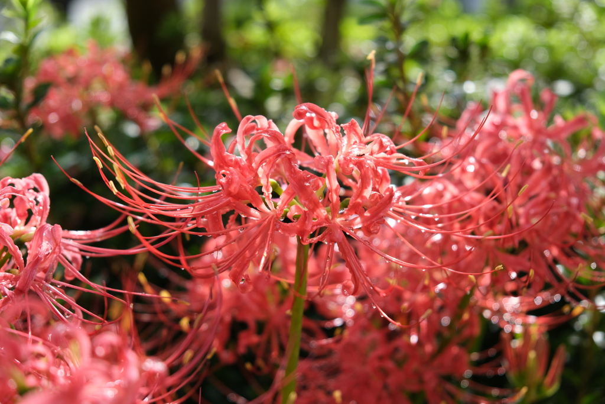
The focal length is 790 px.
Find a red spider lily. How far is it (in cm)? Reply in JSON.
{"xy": [282, 195], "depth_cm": 32.6}
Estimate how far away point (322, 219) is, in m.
0.323
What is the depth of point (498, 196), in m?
0.389
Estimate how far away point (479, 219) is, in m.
0.376
